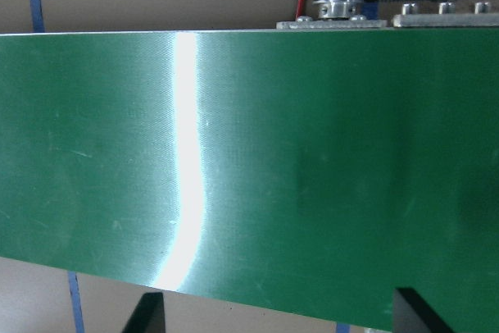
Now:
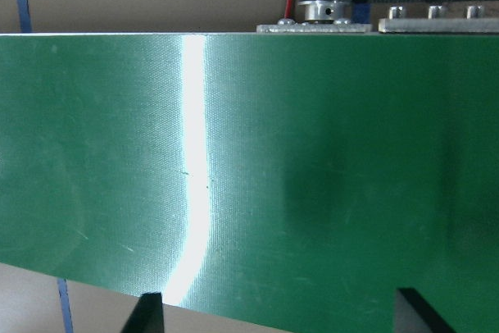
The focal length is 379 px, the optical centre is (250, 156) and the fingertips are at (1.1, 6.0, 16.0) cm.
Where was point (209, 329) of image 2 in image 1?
[215, 320]
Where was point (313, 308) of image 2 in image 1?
[319, 292]
